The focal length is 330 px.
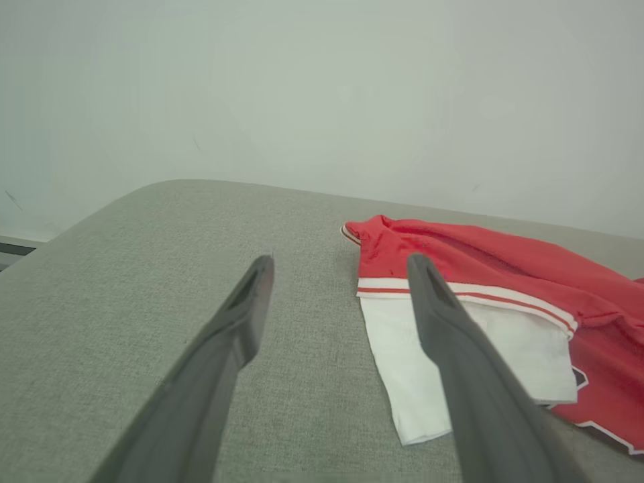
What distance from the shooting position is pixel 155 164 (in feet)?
2.274

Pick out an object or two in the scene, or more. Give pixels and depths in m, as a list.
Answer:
- garment (577, 323): 0.213 m

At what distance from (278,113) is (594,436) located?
24.91 inches

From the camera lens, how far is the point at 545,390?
0.613 feet

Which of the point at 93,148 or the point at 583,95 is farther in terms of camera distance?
the point at 93,148

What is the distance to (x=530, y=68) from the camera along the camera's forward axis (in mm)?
555

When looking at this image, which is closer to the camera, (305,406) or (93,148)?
(305,406)

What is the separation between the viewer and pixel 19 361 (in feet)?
0.704

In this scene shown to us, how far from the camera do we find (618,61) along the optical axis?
533 mm

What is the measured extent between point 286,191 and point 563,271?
1.221ft

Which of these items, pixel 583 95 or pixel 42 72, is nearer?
pixel 583 95

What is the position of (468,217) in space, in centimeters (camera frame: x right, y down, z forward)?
(22.5, -3.8, 48.8)

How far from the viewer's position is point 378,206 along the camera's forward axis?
47.3 cm

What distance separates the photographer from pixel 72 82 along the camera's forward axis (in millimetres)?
637

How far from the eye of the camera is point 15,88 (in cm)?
65.0

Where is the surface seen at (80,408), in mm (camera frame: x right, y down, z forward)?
(-146, 101, 191)

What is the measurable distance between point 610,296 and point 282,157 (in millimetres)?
568

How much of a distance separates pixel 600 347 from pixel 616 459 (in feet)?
0.234
